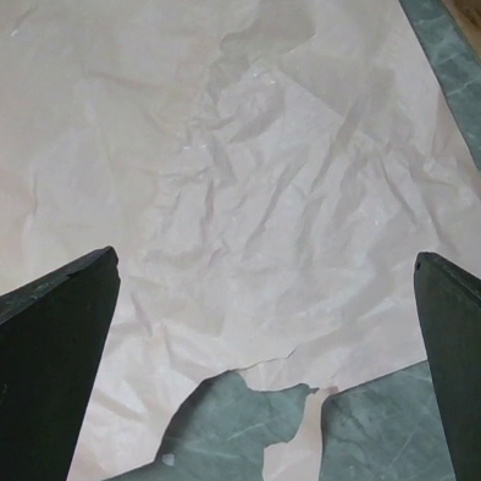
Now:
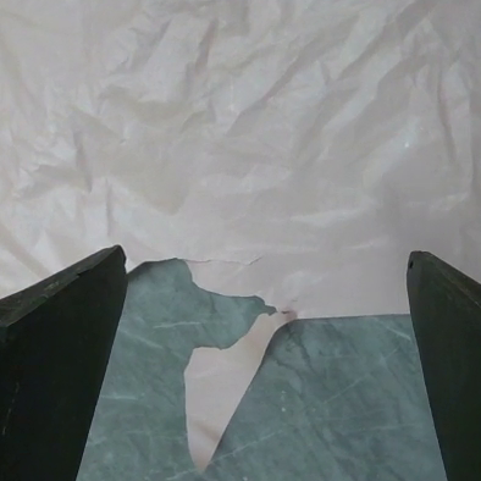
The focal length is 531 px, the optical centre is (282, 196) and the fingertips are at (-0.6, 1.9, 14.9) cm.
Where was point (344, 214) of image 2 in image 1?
[350, 291]
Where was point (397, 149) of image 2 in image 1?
[371, 228]
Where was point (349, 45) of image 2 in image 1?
[310, 166]
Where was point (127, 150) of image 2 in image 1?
[172, 295]
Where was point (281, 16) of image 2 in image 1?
[256, 163]
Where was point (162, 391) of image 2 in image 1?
out of view
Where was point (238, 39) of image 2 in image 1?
[231, 189]
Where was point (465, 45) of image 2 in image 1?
[392, 137]
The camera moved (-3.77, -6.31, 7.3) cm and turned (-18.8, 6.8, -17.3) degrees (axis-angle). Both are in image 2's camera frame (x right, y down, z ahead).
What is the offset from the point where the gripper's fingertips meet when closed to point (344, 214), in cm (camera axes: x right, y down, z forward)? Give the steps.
In image 1: (350, 291)
Lens distortion: small
Without the rotation = (350, 291) rotated by (18.8, -6.8, 17.3) degrees = (282, 124)
Parallax in y = 124 - 214 = -90 px
Pixels from centre = 124 - 196 = -72 px
Depth = (focal length · move down - pixels from centre · move ahead) / parallax = (531 · (-6.31) - (-72) · 7.3) / (-90) = (-3350.61 - (-525.6)) / (-90) = -2825.01 / (-90) = 31.4 cm
Right of the camera = (x - centre x) · depth / focal length = (344 - 282) · 31.4 / 531 = 3.7 cm
Down from the camera = (y - centre y) · depth / focal length = (214 - 196) · 31.4 / 531 = 1.1 cm
From the fingertips = (right, down, depth) - fingertips = (3.7, 1.1, 31.4) - (-0.6, 1.9, 14.9) = (4.3, -0.8, 16.5) cm
Is that point where the fingertips would close? no
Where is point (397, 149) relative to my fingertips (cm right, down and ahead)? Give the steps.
In image 1: (371, 228)
Lens distortion: small
Without the rotation = (371, 228) rotated by (18.8, -6.8, 17.3) degrees = (322, 70)
Parallax in y = 70 - 149 = -79 px
Pixels from centre = 70 - 196 = -126 px
Depth = (focal length · move down - pixels from centre · move ahead) / parallax = (531 · (-6.31) - (-126) · 7.3) / (-79) = (-3350.61 - (-919.8)) / (-79) = -2430.81 / (-79) = 30.8 cm
Right of the camera = (x - centre x) · depth / focal length = (397 - 282) · 30.8 / 531 = 6.7 cm
Down from the camera = (y - centre y) · depth / focal length = (149 - 196) · 30.8 / 531 = -2.7 cm
From the fingertips = (right, down, depth) - fingertips = (6.7, -2.7, 30.8) - (-0.6, 1.9, 14.9) = (7.3, -4.6, 15.9) cm
Is that point where the fingertips would close? no
